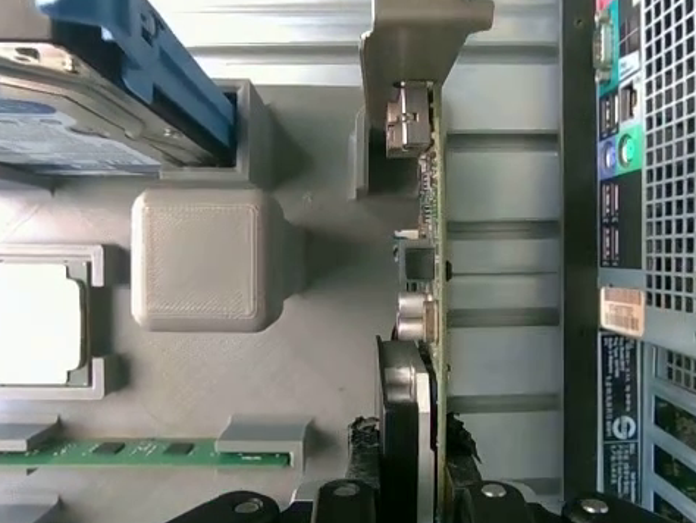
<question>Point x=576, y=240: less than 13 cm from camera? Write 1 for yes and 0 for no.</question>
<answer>0</answer>
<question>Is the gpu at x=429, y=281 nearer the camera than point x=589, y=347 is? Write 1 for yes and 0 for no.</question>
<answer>1</answer>
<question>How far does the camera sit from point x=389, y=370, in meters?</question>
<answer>Approximately 0.139 m</answer>
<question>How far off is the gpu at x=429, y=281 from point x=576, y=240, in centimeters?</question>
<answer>Approximately 12.4 cm</answer>
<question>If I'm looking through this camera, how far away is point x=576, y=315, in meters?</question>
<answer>Approximately 0.243 m</answer>
